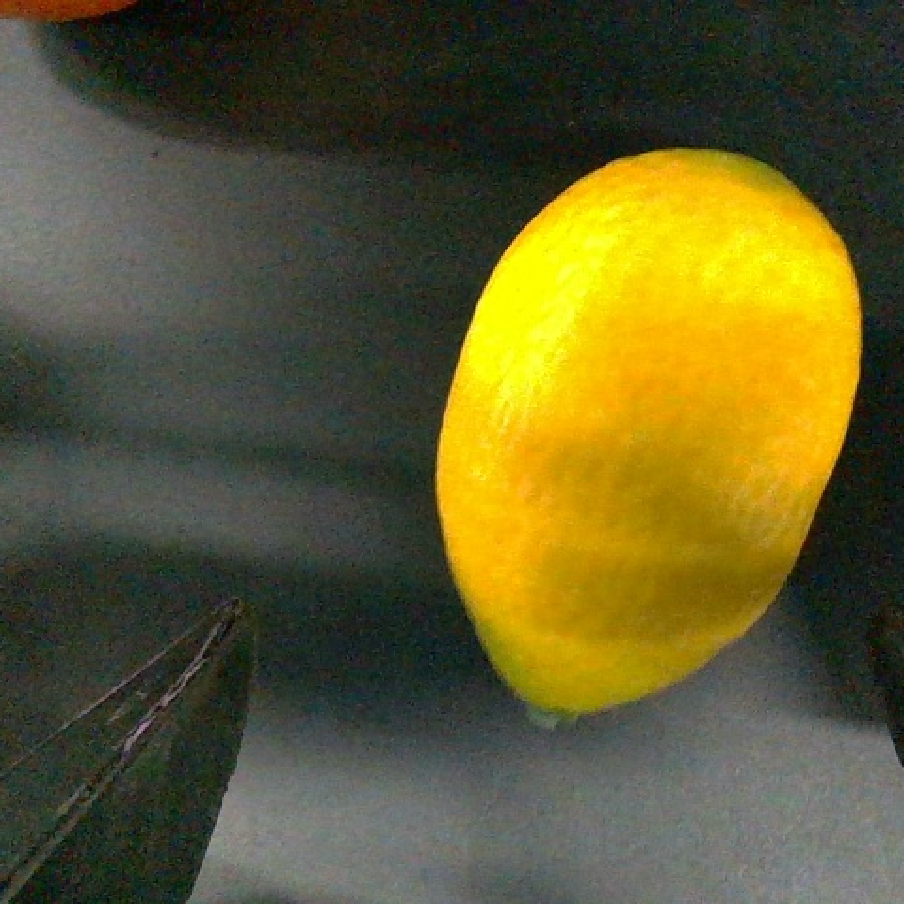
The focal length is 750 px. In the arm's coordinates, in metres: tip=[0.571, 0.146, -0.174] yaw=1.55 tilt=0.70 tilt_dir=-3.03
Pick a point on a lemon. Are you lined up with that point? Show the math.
Lemon: pixel (652, 422)
Where the gripper would land if it went straight down: (554, 629)
Gap right in the image ≈ 0.011 m
Gap up in the image ≈ 0.024 m
Image right, in the arm's axes = (cos(yaw), sin(yaw)) = (cos(1.55), sin(1.55)) = (0.021, 1.000)
Image up, in the arm's axes = (-sin(yaw), cos(yaw)) = (-1.000, 0.021)
Move = gap right × image right + gap up × image up = 0.011 × (0.021, 1.000) + 0.024 × (-1.000, 0.021) = (-0.024, 0.012) m
New position = tip + move = (0.571, 0.146) + (-0.024, 0.012) = (0.547, 0.158) m
Distance to move = √((-0.024)² + 0.012²) = 0.027 m
Lined up (within 0.02 m)? 0.027 ≥ 0.02, so no
